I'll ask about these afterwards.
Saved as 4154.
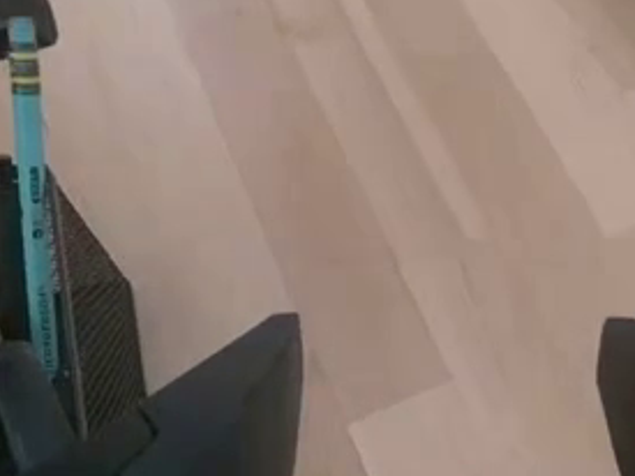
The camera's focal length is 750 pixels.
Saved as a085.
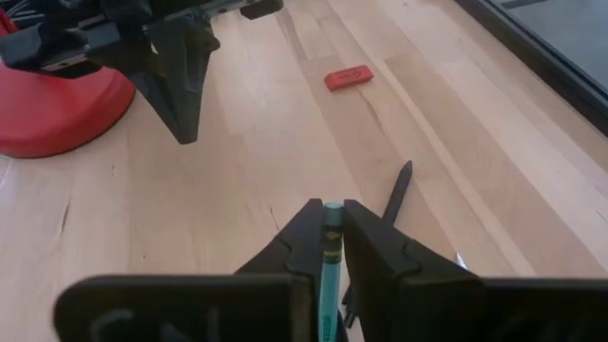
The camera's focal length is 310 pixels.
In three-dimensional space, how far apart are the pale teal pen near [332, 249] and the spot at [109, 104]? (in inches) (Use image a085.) 11.8 inches
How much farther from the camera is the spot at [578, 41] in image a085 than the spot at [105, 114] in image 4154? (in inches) 55.2 inches
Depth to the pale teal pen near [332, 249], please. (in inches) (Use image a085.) 4.1 inches
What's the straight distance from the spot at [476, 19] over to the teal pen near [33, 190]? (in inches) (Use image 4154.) 9.9 inches
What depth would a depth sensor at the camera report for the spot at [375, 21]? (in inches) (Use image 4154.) 15.3 inches
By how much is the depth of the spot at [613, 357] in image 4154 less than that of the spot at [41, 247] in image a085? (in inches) 5.7 inches
